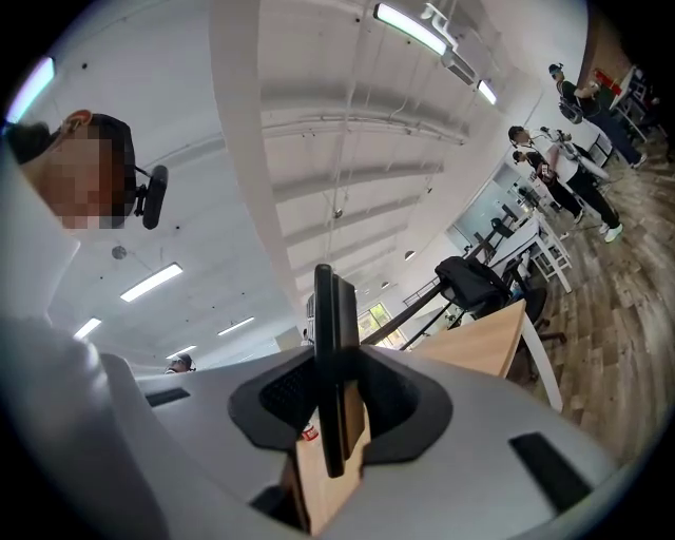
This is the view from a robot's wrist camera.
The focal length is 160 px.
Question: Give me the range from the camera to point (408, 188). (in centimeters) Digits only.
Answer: 473.8

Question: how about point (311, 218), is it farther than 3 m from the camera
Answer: yes

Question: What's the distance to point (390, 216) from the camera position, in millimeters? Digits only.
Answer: 5623

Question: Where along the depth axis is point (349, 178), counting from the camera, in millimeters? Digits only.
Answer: 3041

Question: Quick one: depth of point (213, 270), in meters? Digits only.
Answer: 3.024

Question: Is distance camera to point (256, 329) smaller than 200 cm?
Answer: no

